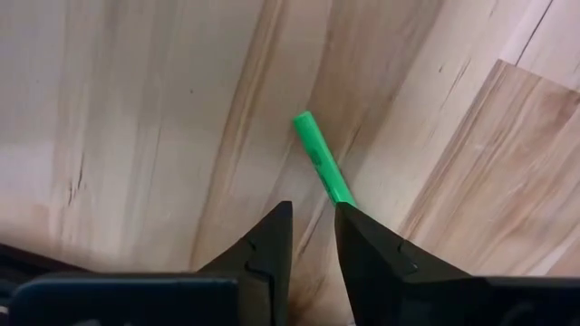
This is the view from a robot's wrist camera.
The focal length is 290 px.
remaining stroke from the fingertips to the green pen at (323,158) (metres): 0.032
